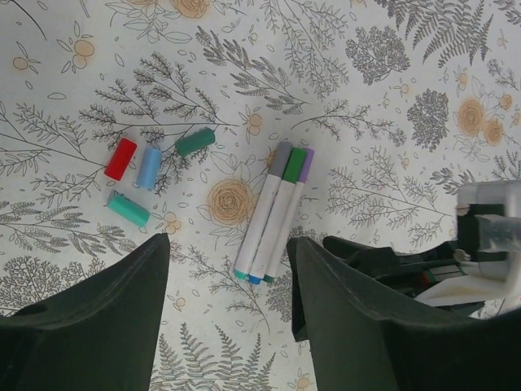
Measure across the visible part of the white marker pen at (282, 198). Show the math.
True span: about 12.1 cm
Edges: (254, 282), (300, 148)
Span in the image = sqrt((300 - 254)^2 + (282 - 148)^2) = 142 px
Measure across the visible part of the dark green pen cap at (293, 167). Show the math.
True span: about 3.0 cm
Edges: (289, 182), (300, 148)
Span in the image = sqrt((300 - 289)^2 + (182 - 148)^2) = 36 px
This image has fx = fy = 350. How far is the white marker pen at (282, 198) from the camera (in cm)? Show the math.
Distance = focal length * true span / span in the image = 350 * 12.1 / 142 = 29.8 cm
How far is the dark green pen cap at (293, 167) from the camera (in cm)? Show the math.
Distance = focal length * true span / span in the image = 350 * 3.0 / 36 = 29.2 cm
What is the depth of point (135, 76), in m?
0.258
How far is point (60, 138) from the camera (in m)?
0.246
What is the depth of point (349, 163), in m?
0.332
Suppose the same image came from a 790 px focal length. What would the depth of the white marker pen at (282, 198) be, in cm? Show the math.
Distance = focal length * true span / span in the image = 790 * 12.1 / 142 = 67.3 cm
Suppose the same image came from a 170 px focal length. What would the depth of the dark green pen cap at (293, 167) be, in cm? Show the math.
Distance = focal length * true span / span in the image = 170 * 3.0 / 36 = 14.2 cm
